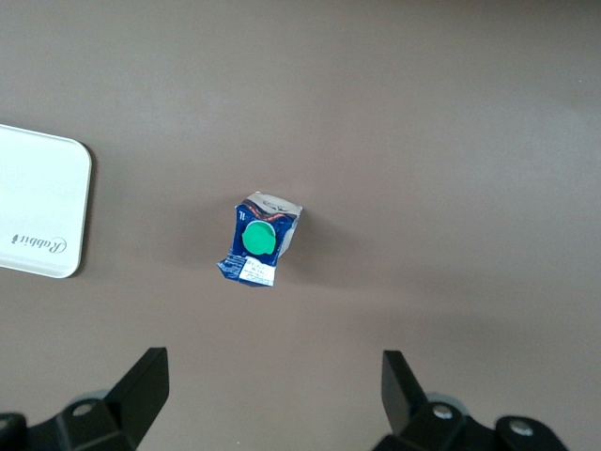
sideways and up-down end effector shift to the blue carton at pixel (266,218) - left: 3 centimetres and up: 4 centimetres
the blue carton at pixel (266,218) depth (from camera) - 38 centimetres
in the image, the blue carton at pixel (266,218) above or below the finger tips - above
